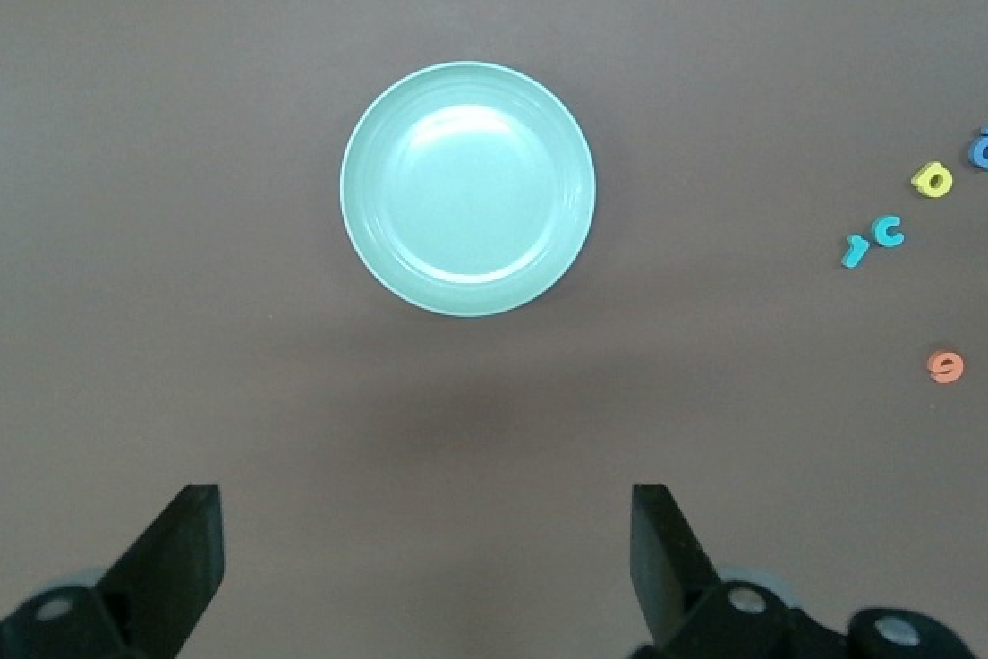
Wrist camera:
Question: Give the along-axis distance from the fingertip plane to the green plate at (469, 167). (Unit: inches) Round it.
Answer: 16 in

